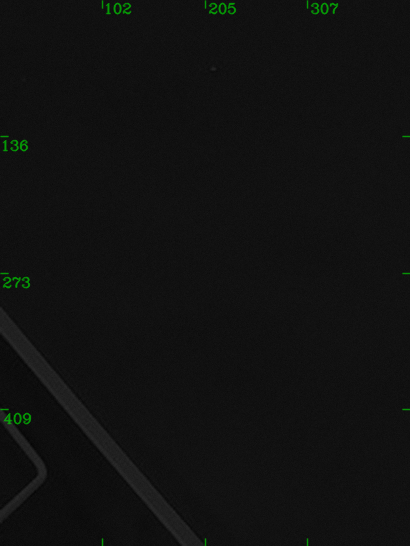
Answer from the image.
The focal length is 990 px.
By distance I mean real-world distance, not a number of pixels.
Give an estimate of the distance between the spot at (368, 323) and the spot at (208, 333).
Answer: 6.4 cm
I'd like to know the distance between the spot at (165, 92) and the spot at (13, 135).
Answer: 6.5 cm
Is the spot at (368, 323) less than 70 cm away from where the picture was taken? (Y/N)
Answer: Y
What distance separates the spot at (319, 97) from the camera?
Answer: 38.2 cm
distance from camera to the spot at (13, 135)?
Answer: 41.0 cm
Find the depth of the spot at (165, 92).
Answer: 39.5 cm
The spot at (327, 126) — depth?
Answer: 38.2 cm
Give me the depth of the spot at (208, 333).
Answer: 39.5 cm
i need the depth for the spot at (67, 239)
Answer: 40.7 cm
